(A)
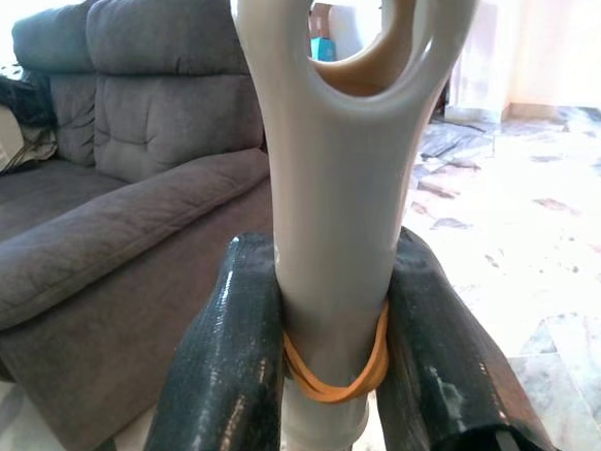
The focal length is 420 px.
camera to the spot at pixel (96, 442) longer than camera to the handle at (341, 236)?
Yes.
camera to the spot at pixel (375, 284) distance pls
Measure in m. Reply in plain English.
Depth: 0.067 metres.
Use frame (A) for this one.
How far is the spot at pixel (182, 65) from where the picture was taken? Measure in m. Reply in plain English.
Around 0.985 metres.
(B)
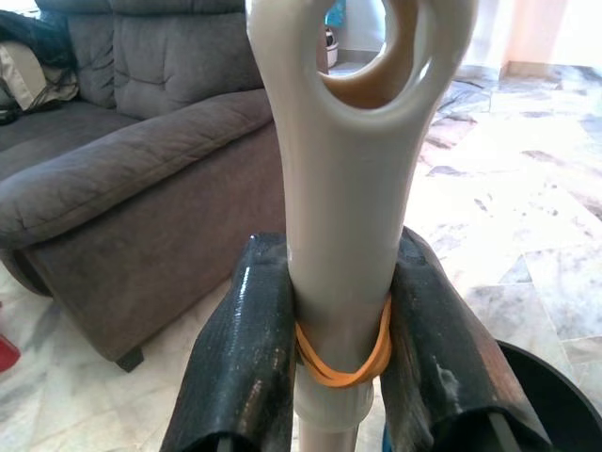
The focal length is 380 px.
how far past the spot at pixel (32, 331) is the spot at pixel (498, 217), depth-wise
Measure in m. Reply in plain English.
I'd say 0.176 metres.
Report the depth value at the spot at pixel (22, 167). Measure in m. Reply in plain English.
I'd estimate 0.987 metres.
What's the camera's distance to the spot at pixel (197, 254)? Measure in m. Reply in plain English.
Estimated at 0.937 metres.
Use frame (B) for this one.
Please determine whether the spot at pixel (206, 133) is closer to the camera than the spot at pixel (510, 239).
Yes.
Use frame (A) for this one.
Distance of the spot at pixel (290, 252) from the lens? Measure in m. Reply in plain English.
Roughly 0.065 metres.
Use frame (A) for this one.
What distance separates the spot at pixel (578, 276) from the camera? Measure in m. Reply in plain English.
I'd estimate 1.280 metres.
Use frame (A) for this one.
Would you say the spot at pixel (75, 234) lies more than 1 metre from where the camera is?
No.
